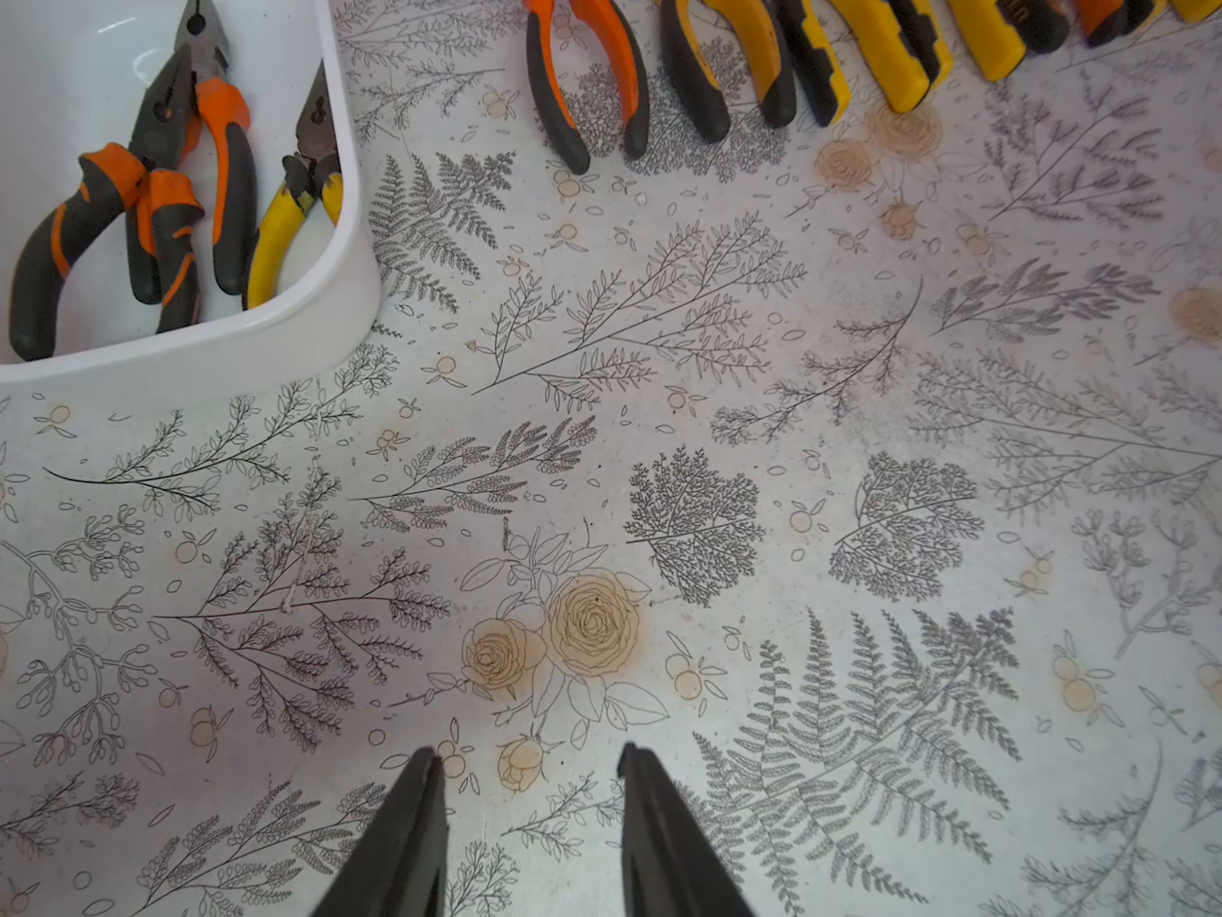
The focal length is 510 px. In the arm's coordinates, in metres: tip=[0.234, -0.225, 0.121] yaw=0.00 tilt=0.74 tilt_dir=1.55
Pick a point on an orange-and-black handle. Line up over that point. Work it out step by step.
Orange-and-black handle: at (114, 173)
Where the gripper would land: (545, 694)
Offset right in the image ≈ -0.180 m
Offset up in the image ≈ 0.197 m
Image right, in the arm's axes = (cos(yaw), sin(yaw)) = (cos(0.00), sin(0.00)) = (1.000, 0.000)
Image up, in the arm's axes = (-sin(yaw), cos(yaw)) = (0.000, 1.000)
Move = offset right · image right + offset up · image up = -0.180 · (1.000, 0.000) + 0.197 · (0.000, 1.000) = (-0.180, 0.197) m
New position = tip + move = (0.234, -0.225) + (-0.180, 0.197) = (0.054, -0.028) m
Distance to move = √((-0.180)² + 0.197²) = 0.267 m
Already lined up (within 0.02 m)? 0.267 ≥ 0.02, so no
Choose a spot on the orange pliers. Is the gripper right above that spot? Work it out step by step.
Orange pliers: at (542, 71)
Where the gripper would land: (545, 694)
Offset right in the image ≈ 0.000 m
Offset up in the image ≈ 0.257 m
Image right, in the arm's axes = (cos(yaw), sin(yaw)) = (cos(0.00), sin(0.00)) = (1.000, 0.000)
Image up, in the arm's axes = (-sin(yaw), cos(yaw)) = (0.000, 1.000)
Move = offset right · image right + offset up · image up = 0.000 · (1.000, 0.000) + 0.257 · (0.000, 1.000) = (0.000, 0.257) m
New position = tip + move = (0.234, -0.225) + (0.000, 0.257) = (0.234, 0.032) m
Distance to move = √(0.000² + 0.257²) = 0.257 m
Lined up (within 0.02 m)? 0.257 ≥ 0.02, so no
